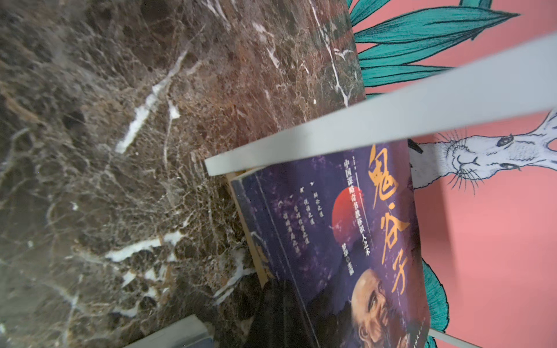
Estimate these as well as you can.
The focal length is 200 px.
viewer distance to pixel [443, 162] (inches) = 13
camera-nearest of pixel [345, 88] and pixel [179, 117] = pixel [179, 117]
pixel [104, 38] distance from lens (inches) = 4
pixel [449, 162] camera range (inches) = 13
